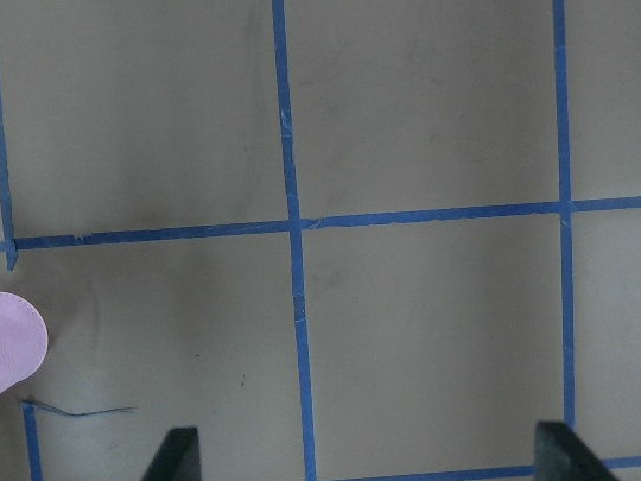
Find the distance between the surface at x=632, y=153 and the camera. The distance between the lens and the surface at x=632, y=153 is 479 millimeters.
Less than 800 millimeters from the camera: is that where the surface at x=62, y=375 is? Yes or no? yes
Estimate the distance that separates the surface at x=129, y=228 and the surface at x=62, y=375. The Euclidean distance from the surface at x=129, y=228 to the surface at x=62, y=375 measures 146 millimeters.
